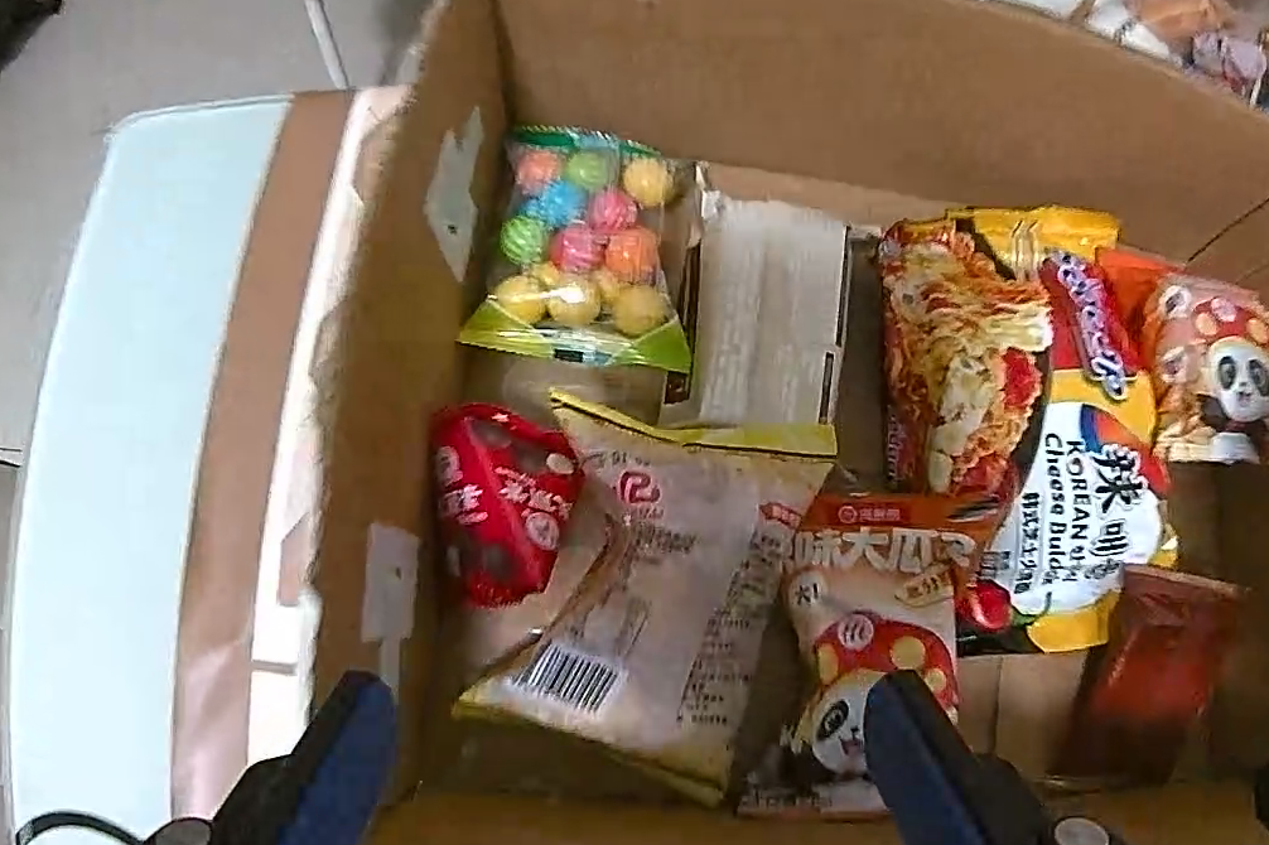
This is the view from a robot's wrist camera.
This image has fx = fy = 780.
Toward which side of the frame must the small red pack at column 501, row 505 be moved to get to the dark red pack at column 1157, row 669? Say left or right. Right.
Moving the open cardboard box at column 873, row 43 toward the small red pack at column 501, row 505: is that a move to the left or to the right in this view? Left.
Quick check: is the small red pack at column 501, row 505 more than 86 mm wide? No.
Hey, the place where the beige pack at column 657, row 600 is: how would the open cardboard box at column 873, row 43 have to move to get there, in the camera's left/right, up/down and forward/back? Left by 71 mm / down by 170 mm / back by 13 mm.
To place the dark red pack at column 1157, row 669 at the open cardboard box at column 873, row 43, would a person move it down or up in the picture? Up.
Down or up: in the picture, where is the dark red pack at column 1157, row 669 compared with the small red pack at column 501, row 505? Down.
